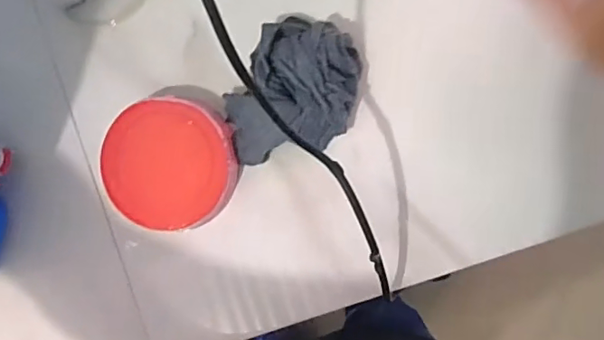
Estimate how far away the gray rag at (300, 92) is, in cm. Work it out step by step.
Endpoints: (266, 23), (265, 162)
Actual size ≈ 12.0 cm
Apparent size = √((266 - 265)² + (162 - 23)²) = 139 px
Focal length ≈ 530 px
Distance = focal length × actual size / apparent size = 530 × 12.0 / 139 = 45.8 cm
